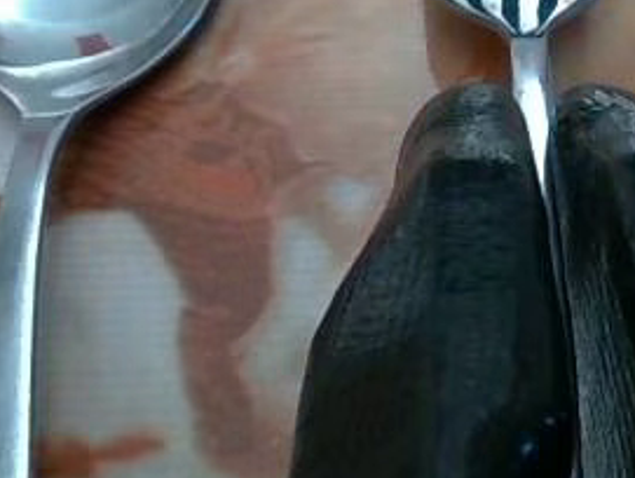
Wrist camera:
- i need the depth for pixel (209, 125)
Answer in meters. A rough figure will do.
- 0.12 m from the camera.
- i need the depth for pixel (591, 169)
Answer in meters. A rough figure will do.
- 0.08 m from the camera.
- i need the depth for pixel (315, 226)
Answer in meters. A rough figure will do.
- 0.11 m from the camera.
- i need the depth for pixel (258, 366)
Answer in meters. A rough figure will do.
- 0.10 m from the camera.
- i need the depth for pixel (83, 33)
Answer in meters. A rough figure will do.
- 0.13 m from the camera.
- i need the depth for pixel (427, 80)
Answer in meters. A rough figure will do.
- 0.12 m from the camera.
